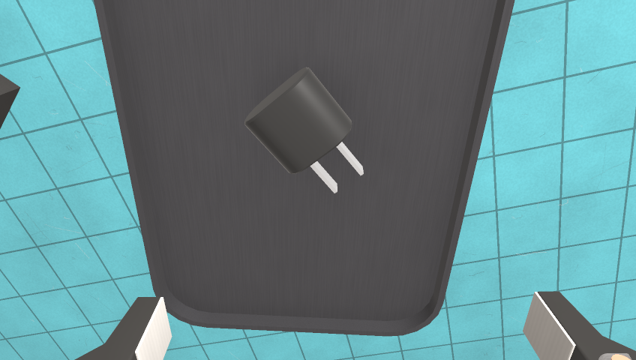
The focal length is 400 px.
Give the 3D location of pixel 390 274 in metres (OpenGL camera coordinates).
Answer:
(0.035, -0.046, -0.195)

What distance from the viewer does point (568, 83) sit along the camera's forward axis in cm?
15.4

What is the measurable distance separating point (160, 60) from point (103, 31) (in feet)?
0.07

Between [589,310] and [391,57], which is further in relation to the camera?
[589,310]

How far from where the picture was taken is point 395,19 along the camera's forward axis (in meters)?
0.14

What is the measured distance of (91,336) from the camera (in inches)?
8.91

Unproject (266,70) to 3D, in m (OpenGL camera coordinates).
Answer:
(-0.019, 0.041, -0.152)

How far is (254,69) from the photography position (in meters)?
0.15

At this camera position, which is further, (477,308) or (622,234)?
(477,308)

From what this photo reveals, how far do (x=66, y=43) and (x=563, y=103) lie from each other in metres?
0.19

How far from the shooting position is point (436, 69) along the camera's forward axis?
0.15 m

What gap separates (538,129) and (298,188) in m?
0.10

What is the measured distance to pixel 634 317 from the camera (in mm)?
207

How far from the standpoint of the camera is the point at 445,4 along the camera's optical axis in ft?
0.46

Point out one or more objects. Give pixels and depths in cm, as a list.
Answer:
- charger [302,125]: 13.8 cm
- tray [271,220]: 18.3 cm

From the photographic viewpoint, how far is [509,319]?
8.27 inches

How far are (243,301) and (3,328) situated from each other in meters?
0.14

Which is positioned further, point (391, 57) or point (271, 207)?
point (271, 207)
